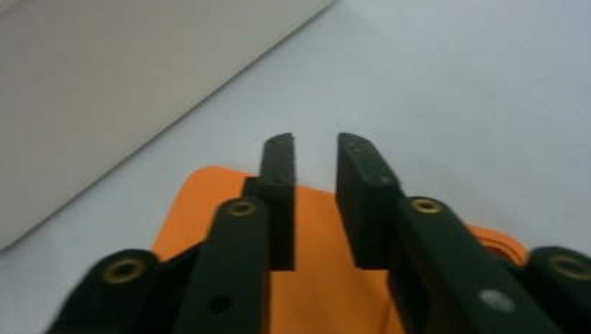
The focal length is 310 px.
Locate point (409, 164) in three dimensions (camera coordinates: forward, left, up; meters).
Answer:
(0.152, -0.055, 0.001)

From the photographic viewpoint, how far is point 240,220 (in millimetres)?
73

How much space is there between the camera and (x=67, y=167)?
0.510ft

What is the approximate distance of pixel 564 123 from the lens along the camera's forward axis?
0.146m

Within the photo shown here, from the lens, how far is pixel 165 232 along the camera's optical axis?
0.146 meters

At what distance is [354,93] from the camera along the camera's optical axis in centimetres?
17.7

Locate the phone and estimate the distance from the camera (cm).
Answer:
(195,201), 15.0 cm

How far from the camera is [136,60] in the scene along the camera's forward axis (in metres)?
0.145

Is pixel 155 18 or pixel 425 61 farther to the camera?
pixel 425 61

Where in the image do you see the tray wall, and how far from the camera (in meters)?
(130, 81), 0.150 meters

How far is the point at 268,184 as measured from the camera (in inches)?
3.23

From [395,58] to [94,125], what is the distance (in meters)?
0.165

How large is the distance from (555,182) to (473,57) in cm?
7.8

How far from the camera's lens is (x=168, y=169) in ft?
0.577

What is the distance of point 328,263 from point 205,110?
4.69 inches

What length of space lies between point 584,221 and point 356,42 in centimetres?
14.3

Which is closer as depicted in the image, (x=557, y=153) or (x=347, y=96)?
(x=557, y=153)

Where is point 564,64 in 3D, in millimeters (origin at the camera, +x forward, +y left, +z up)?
(160, -137, 52)

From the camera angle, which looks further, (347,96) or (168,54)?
(347,96)
